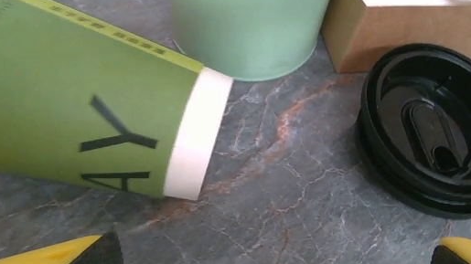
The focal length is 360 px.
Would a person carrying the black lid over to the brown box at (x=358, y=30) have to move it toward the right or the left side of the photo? Left
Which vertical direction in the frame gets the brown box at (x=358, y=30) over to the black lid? Down
